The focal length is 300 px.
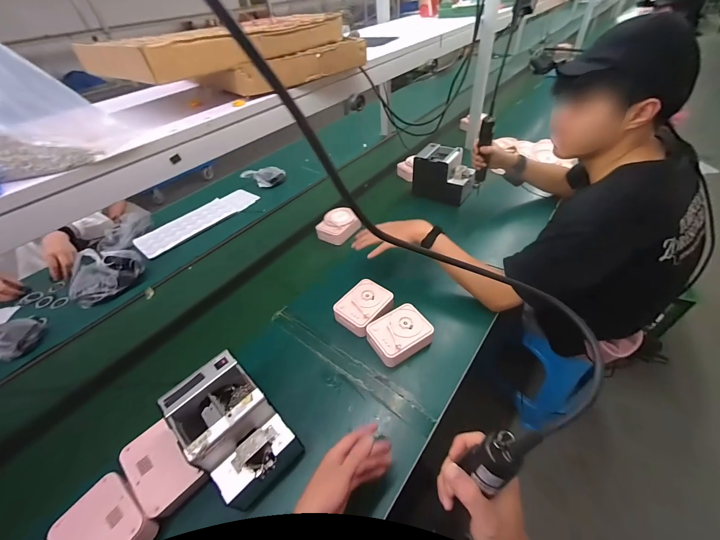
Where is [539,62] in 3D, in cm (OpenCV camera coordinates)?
(35.6, -41.1, 60.0)

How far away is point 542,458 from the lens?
3.637 ft

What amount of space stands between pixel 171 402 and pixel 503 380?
994mm

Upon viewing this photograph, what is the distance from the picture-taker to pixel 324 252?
94.6cm

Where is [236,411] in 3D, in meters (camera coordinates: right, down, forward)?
(-0.185, 0.212, 0.454)

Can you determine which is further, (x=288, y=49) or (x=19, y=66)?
(x=288, y=49)

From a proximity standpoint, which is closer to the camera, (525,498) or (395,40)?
(395,40)

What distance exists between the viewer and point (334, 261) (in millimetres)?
922

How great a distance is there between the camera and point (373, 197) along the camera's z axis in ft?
4.030

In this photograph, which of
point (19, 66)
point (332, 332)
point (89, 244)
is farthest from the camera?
point (89, 244)

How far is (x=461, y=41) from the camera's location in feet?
2.973

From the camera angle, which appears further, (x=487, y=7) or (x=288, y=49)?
(x=487, y=7)

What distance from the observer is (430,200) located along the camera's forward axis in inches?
41.35

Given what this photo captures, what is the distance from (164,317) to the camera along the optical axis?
2.968 feet

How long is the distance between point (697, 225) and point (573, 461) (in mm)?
907

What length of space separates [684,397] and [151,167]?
179.1cm

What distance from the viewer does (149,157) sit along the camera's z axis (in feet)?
1.407

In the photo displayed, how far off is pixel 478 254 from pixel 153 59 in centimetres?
97.6

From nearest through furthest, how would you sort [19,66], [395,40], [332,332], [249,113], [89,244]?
[19,66] < [249,113] < [332,332] < [395,40] < [89,244]

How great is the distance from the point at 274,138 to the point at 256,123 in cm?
85.7

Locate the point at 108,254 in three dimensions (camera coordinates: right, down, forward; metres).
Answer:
(-0.730, -0.044, 0.877)

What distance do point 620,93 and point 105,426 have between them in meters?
1.278

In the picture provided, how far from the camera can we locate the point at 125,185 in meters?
0.420
